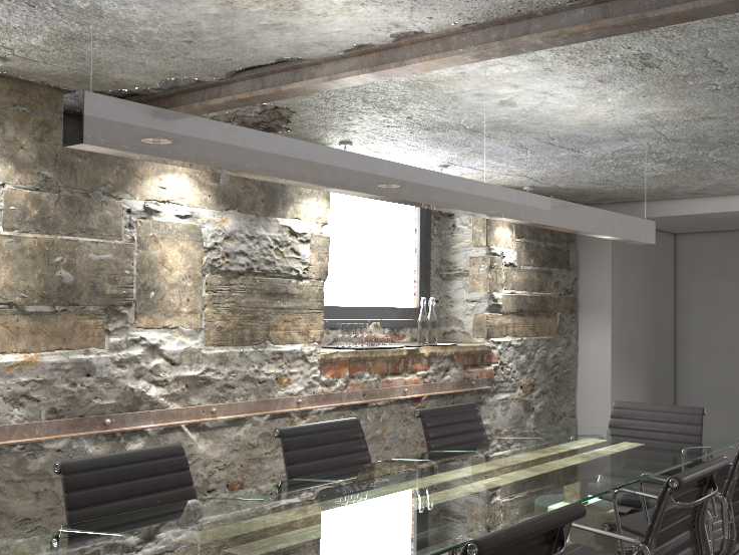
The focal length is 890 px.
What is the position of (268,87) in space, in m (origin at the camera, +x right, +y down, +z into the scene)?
(-0.37, -0.69, 3.27)

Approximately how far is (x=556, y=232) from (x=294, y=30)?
4.34 m

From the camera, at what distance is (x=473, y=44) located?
2.70 m

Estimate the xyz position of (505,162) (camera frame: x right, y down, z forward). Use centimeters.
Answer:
(79, -66, 511)

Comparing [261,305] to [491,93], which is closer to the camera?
[491,93]

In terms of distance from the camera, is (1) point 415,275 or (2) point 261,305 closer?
(2) point 261,305

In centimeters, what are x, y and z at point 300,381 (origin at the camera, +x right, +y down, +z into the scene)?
(-35, 53, 456)

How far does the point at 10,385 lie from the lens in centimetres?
336

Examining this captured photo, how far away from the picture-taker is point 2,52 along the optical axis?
308 cm

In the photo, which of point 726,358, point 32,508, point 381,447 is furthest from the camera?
point 726,358

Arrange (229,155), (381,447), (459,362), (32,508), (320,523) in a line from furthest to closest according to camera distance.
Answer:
(459,362), (381,447), (32,508), (320,523), (229,155)

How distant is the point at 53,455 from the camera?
3.49m

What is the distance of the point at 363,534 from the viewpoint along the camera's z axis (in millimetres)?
2291

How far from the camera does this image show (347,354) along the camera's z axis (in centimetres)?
482

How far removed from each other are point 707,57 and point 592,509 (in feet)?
5.93

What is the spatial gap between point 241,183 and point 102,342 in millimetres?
1049

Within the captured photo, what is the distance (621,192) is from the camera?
6272 millimetres

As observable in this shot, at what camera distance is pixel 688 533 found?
2.78 metres

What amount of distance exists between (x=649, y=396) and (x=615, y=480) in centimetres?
464

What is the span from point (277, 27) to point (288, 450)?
5.08 ft

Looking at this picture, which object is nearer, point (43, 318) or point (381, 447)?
point (43, 318)

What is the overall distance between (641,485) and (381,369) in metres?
2.00

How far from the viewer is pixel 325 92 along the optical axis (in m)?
3.56
